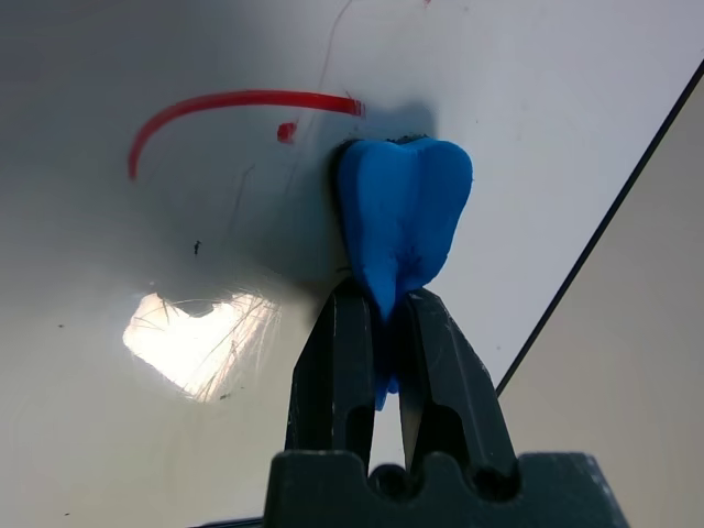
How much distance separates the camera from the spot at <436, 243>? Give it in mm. Approximately 115 millimetres.
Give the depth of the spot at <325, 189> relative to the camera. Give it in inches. Approximately 5 inches.
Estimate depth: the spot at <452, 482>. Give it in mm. Approximately 62 millimetres.
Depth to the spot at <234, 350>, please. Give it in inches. Approximately 5 inches.
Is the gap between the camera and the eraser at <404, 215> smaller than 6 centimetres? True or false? False.
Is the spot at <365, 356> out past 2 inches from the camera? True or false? True.
